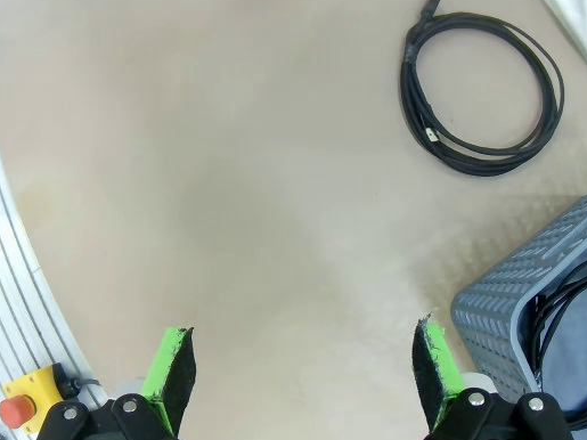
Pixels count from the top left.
**Tell me how far it is between the counter at (229, 143) and pixel (6, 217). Reply in plain English.**
approx 37.9 cm

**Tell me how far it is between pixel (170, 136) and pixel (138, 74). Reply in plain English.**
approx 7.3 cm

**Tell me how far it is between pixel (484, 400) and pixel (48, 186). Reply in plain English.**
approx 38.2 cm

**Tell me how far it is between pixel (35, 349) and pixel (55, 31). Reply in plain English.**
approx 40.2 cm

